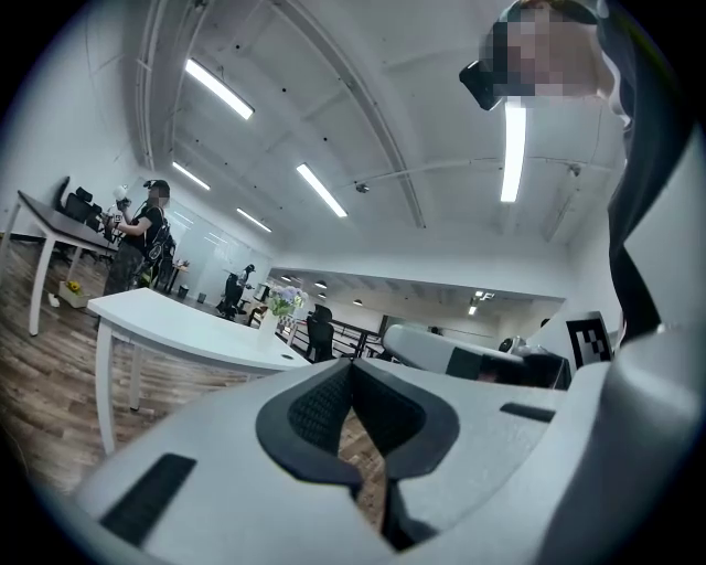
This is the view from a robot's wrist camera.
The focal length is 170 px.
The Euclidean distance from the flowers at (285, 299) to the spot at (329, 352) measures 1.48 m.
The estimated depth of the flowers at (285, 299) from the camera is 0.71 m.
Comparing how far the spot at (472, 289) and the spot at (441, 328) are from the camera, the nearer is the spot at (472, 289).
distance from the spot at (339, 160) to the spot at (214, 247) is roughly 4.74 m
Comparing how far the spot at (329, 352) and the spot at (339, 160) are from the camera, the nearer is the spot at (329, 352).
